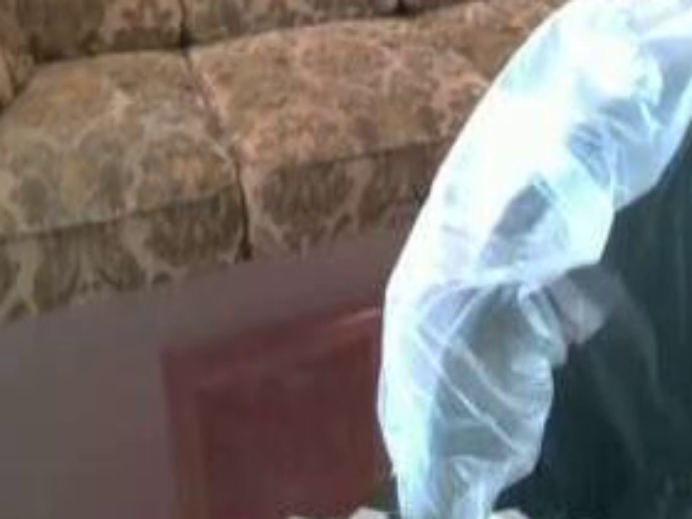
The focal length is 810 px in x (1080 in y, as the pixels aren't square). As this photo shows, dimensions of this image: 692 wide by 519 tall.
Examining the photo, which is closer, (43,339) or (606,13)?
(606,13)

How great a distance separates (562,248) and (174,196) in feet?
3.83

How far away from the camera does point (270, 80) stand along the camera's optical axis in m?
1.59

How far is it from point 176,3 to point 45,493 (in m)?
1.22

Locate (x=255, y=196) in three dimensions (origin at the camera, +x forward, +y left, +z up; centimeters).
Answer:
(137.2, 15.4, 8.3)

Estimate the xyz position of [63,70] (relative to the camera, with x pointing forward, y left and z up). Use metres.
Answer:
(1.660, 0.580, 0.293)

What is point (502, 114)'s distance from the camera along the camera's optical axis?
22.8cm

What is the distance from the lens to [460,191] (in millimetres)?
222

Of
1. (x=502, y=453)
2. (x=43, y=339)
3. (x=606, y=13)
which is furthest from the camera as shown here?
(x=43, y=339)

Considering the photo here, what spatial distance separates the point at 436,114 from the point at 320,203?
252 mm

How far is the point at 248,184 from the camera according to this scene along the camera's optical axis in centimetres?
137.1

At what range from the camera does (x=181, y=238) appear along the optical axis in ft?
4.39

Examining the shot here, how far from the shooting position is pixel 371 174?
1.41 meters

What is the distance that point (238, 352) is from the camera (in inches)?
34.62

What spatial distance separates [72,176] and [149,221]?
13.3 centimetres

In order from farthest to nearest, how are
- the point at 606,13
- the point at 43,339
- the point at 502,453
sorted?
1. the point at 43,339
2. the point at 606,13
3. the point at 502,453

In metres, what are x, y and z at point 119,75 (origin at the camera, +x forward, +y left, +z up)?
(1.641, 0.459, 0.283)

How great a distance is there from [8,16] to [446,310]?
5.484 feet

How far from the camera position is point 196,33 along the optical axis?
1807 millimetres

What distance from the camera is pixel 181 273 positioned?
4.412 feet

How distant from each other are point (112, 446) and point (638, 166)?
0.65 meters
